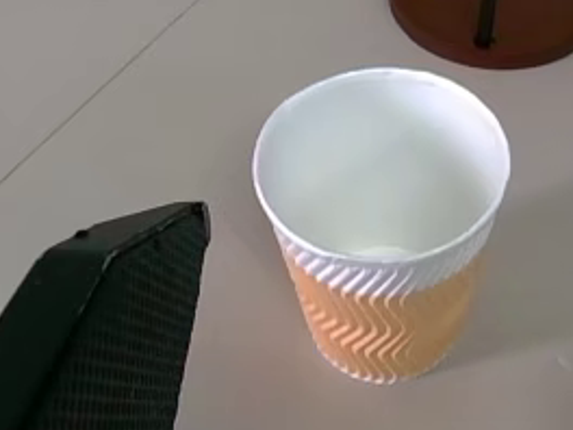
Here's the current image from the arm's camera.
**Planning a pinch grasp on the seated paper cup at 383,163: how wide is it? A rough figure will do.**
7 cm.

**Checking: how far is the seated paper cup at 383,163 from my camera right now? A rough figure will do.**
28 cm.

